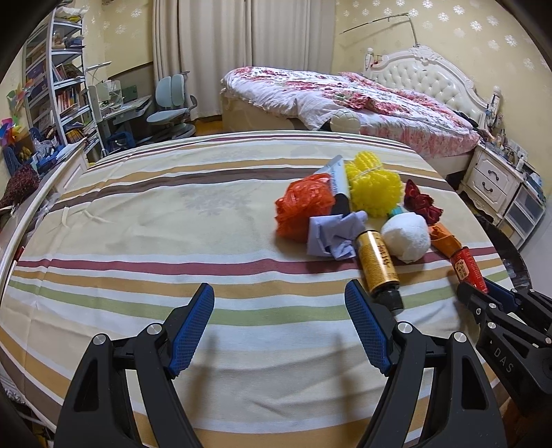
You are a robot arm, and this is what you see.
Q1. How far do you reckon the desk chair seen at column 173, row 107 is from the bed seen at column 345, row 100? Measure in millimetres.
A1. I'd say 2102 mm.

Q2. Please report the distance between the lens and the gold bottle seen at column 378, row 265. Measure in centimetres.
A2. It's about 14.1 cm away.

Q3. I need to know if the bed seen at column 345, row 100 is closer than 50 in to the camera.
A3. Yes

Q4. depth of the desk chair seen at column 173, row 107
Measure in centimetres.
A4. Its depth is about 185.3 cm.

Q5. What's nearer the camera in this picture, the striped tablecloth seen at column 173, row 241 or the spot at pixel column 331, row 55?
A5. Closer: the striped tablecloth seen at column 173, row 241

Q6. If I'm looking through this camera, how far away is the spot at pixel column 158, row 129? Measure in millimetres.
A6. 2090 mm.

